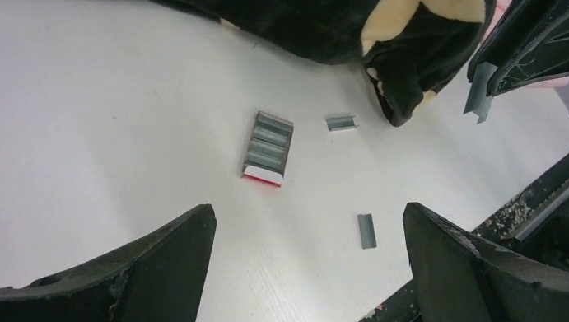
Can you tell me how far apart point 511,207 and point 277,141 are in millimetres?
343

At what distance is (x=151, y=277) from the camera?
0.092 m

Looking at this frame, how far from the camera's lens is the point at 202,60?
0.373 m

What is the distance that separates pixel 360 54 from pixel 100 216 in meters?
0.289

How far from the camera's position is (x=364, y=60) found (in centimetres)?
39.3

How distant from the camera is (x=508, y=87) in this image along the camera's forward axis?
0.194m

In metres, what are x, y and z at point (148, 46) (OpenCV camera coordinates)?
(-0.131, -0.111, 0.358)

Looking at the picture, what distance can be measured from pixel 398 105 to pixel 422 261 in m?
0.286

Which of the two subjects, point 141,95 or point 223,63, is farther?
point 223,63

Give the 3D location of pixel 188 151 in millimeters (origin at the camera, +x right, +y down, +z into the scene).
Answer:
(-87, -9, 336)

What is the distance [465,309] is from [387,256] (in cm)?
29.7

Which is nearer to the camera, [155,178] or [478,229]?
[155,178]

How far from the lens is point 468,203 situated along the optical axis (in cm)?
43.3

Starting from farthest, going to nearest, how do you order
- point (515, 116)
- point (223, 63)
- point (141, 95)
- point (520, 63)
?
point (515, 116), point (223, 63), point (141, 95), point (520, 63)

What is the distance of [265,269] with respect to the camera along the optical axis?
1.058 feet

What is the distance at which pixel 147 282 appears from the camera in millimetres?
90

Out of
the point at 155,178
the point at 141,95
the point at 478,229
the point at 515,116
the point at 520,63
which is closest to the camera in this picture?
the point at 520,63

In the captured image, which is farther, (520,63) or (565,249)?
(565,249)

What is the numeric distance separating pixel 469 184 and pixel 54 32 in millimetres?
481

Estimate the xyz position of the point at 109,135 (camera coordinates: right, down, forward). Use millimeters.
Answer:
(-150, -22, 317)

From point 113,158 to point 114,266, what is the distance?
0.821 ft

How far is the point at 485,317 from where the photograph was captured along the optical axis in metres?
0.076

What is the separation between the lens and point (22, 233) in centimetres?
27.4
